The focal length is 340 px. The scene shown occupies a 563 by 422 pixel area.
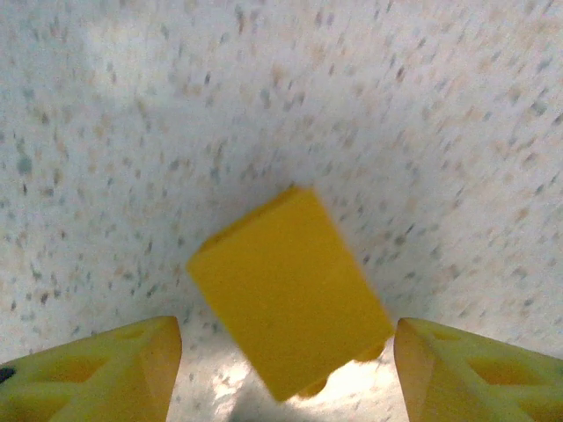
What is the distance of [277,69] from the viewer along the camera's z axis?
99mm

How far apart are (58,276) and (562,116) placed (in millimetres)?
161

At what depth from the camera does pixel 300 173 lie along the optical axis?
10.2cm

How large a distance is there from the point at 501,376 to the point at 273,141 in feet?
0.26

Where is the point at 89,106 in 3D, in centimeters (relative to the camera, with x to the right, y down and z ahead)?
(-5.5, -3.0, 9.7)

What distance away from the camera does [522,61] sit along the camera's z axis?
10.3cm

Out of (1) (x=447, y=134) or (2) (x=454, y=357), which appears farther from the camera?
(1) (x=447, y=134)

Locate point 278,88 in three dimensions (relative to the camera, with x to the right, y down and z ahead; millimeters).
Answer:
(-1, -36, 99)

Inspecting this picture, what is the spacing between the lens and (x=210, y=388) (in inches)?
4.22

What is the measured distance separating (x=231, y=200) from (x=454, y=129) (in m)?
0.07

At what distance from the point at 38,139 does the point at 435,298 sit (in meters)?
0.13

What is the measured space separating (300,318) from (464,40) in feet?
0.31

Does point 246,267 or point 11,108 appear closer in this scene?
point 246,267

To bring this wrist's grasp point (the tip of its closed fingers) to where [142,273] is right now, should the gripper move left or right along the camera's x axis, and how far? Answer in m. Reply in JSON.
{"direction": "left", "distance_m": 0.043}

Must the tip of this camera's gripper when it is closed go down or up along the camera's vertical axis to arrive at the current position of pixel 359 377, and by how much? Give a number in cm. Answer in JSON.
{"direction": "down", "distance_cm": 2.0}

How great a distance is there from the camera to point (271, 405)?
10.9 cm

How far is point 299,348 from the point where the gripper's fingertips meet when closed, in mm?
17

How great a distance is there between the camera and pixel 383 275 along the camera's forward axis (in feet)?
0.35

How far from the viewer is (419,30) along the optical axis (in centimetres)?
10.0

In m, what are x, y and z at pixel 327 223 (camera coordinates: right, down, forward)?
(0.010, 0.003, 0.073)

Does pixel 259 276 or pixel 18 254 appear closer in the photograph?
pixel 259 276

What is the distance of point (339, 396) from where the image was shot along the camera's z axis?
11.0cm

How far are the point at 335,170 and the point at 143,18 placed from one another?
0.228ft

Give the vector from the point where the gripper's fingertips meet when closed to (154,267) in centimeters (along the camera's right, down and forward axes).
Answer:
(-3.9, -1.7, 0.9)

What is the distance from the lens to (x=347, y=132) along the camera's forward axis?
0.10 metres
